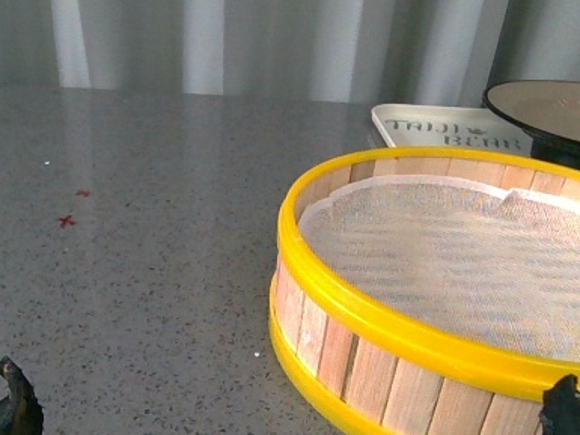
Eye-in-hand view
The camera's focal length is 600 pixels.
> Is point column 48, row 365 nearer to the camera than point column 192, row 294, or the other way round? Return JSON.
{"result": "point column 48, row 365"}
> Is point column 265, row 148 nearer to the camera than point column 410, row 83, or the other way round? Return JSON.
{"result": "point column 265, row 148"}
> Is point column 202, row 339 nearer to the camera than point column 424, row 241, or the other way round? Return JSON.
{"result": "point column 202, row 339"}
